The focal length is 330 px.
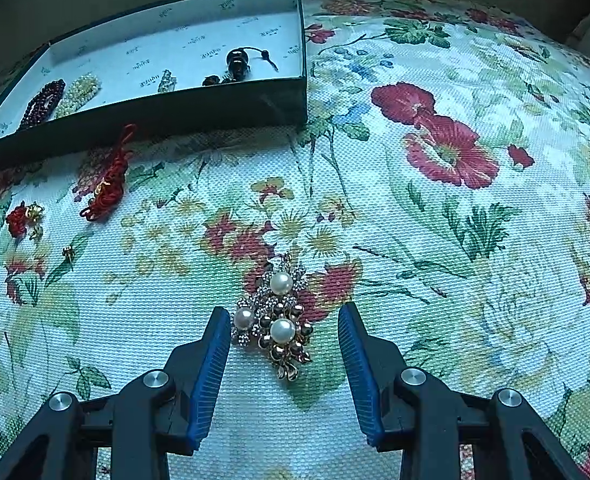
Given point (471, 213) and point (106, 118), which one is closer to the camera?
point (471, 213)

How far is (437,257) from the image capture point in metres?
0.15

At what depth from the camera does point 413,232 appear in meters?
0.16

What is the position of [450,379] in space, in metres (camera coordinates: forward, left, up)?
(0.122, -0.066, -0.059)

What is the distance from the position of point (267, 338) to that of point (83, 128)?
0.19 metres

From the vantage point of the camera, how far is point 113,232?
17.0cm

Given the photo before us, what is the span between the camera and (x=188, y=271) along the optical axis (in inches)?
6.12

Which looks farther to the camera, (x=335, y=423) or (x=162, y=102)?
(x=162, y=102)

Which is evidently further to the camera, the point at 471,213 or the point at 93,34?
the point at 93,34

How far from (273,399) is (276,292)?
0.145ft

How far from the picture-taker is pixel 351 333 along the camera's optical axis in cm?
10.2

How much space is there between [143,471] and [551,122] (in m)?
0.31

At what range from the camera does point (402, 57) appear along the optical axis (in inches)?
9.44

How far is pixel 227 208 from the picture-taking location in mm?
171

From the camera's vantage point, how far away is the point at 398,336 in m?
0.13

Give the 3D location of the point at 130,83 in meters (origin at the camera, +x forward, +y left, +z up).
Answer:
(0.247, 0.147, 0.139)

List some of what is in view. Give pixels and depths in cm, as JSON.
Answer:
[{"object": "tray", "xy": [194, 114], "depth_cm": 18.8}]

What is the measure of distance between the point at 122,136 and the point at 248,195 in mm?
86
